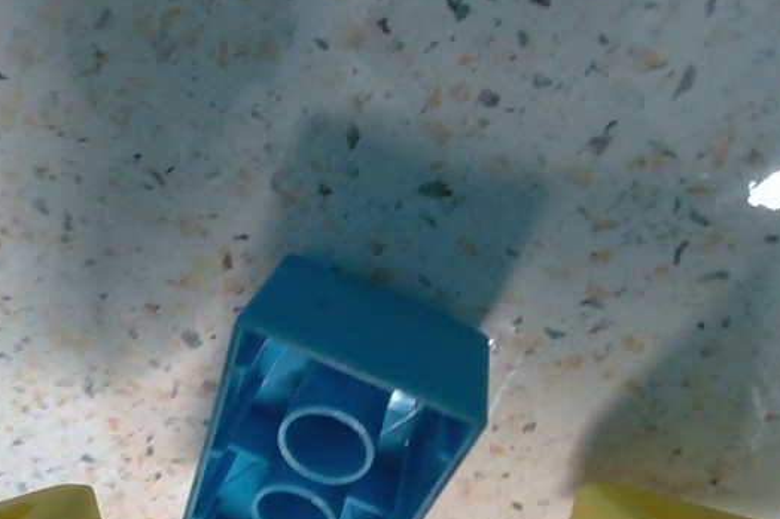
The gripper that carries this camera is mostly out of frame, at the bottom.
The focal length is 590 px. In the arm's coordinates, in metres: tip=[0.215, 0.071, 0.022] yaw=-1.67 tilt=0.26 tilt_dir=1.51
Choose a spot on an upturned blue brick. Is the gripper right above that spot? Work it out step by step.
Upturned blue brick: at (331, 455)
Where the gripper would land: (333, 513)
Offset right in the picture ≈ 0.001 m
Offset up in the picture ≈ 0.016 m
Picture right, in the arm's axes = (cos(yaw), sin(yaw)) = (cos(-1.67), sin(-1.67)) = (-0.099, -0.995)
Picture up, in the arm's axes = (-sin(yaw), cos(yaw)) = (0.995, -0.099)
Move = offset right × picture right + offset up × picture up = 0.001 × (-0.099, -0.995) + 0.016 × (0.995, -0.099) = (0.016, -0.003) m
Goal = tip + move = (0.215, 0.071) + (0.016, -0.003) = (0.231, 0.068) m
Distance to move = √(0.016² + (-0.003)²) = 0.016 m
Lined up (within 0.02 m)? 0.016 < 0.02, so yes
